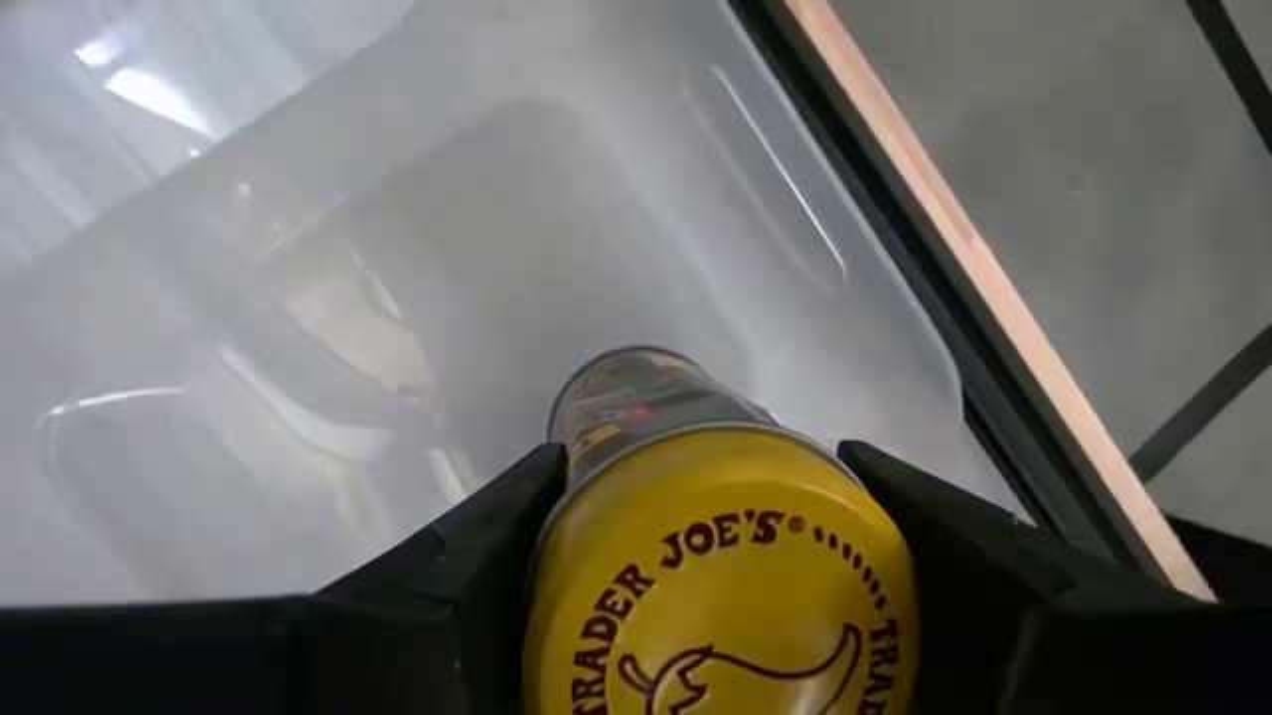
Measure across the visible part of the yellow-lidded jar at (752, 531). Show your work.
Actual size ≈ 4.2 cm
Endpoints: (541, 531), (899, 531)
Size in pixels = 899 − 541 = 358 px
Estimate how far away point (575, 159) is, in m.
0.193
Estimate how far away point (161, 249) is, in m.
0.172
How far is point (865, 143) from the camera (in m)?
0.202
